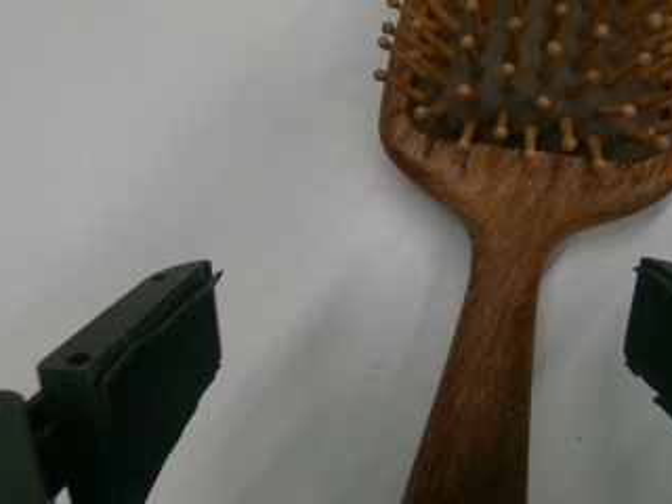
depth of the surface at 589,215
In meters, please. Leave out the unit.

0.109

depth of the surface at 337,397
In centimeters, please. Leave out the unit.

12.6

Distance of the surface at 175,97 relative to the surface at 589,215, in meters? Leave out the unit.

0.137

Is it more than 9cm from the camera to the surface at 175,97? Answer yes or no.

yes

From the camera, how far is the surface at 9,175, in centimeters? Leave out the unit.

17.0

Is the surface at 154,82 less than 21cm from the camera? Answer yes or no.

yes

